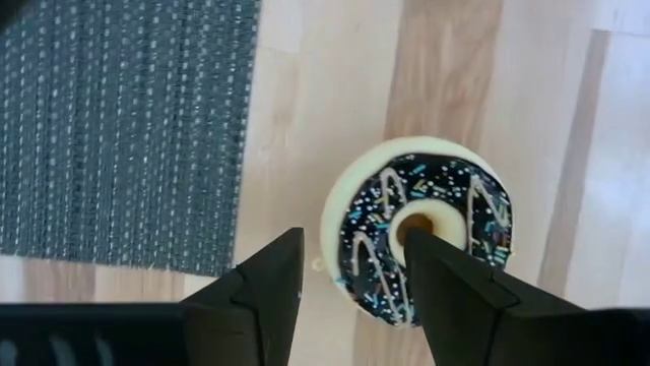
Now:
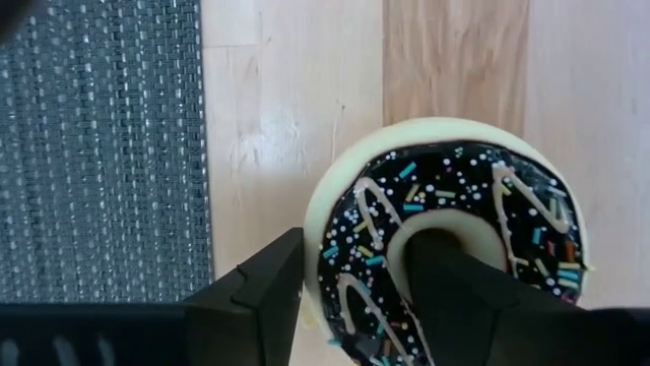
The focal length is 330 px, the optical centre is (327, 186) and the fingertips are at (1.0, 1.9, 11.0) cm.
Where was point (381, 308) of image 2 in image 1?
[379, 260]
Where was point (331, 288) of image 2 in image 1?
[348, 240]
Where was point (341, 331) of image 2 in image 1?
[348, 273]
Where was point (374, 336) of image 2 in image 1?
[371, 279]
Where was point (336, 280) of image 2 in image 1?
[353, 235]
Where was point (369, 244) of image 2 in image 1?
[381, 214]
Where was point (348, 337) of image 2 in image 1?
[352, 277]
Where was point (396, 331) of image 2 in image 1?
[386, 278]
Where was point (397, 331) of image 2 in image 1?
[387, 278]
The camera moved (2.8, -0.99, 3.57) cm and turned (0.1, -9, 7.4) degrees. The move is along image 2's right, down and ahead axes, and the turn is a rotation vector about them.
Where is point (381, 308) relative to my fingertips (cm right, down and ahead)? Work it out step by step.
Same point in image 1: (379, 260)
Lens distortion: small
Corrected for the turn = (379, 260) rotated by (-0.1, 9, -7.4) degrees = (444, 253)
Disparity in x = 444 − 381 = 63 px
Pixels from centre = 444 − 327 = 117 px
Depth = (focal length × move right − pixels from centre × move ahead) ÷ disparity = (330 × 2.8 − 117 × 3.57) ÷ 63 = (924 − 417.69) ÷ 63 = 506.31 ÷ 63 = 8.0 cm
Right of the camera = (x − centre x) × depth ÷ focal length = (381 − 327) × 8.0 ÷ 330 = 1.3 cm
Down from the camera = (y − centre y) × depth ÷ focal length = (308 − 186) × 8.0 ÷ 330 = 3.0 cm
Offset = (right, down, depth) − fingertips = (1.3, 3.0, 8.0) − (1.0, 1.9, 11.0) = (0.3, 1.1, -3.0) cm
If I closed now, would that point be between the fingertips? maybe
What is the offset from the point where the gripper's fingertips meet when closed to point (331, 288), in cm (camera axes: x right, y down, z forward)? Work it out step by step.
Same point in image 1: (348, 240)
Lens distortion: small
Corrected for the turn = (348, 240) rotated by (-0.1, 9, -7.4) degrees = (408, 235)
Disparity in x = 408 − 331 = 77 px
Pixels from centre = 408 − 327 = 81 px
Depth = (focal length × move right − pixels from centre × move ahead) ÷ disparity = (330 × 2.8 − 81 × 3.57) ÷ 77 = (924 − 289.17) ÷ 77 = 634.83 ÷ 77 = 8.2 cm
Right of the camera = (x − centre x) × depth ÷ focal length = (331 − 327) × 8.2 ÷ 330 = 0.1 cm
Down from the camera = (y − centre y) × depth ÷ focal length = (288 − 186) × 8.2 ÷ 330 = 2.5 cm
Offset = (right, down, depth) − fingertips = (0.1, 2.5, 8.2) − (1.0, 1.9, 11.0) = (-0.9, 0.6, -2.8) cm
If I closed now, would that point be between the fingertips? maybe
